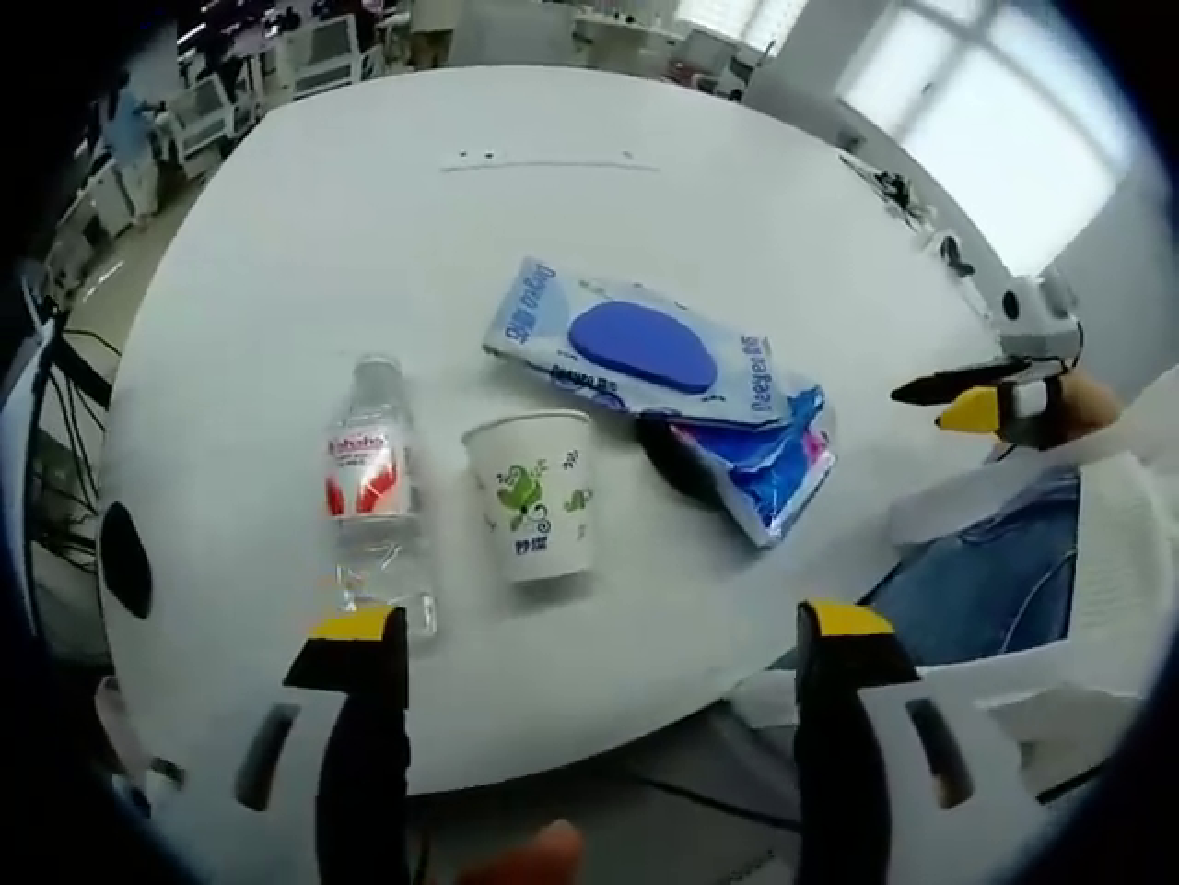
What is the longest measurement of the paper cup? Round it.

Around 8 centimetres, longest side.

Let's figure out how wide the paper cup is. Round it.

Around 6 centimetres across.

Measure the bottle at (374, 496) to the wet-wipe pack at (619, 345), straight line. Round it.

That's roughly 18 centimetres.

Which sits in front relative to the camera, the wet-wipe pack at (619, 345) or the bottle?

The bottle is closer.

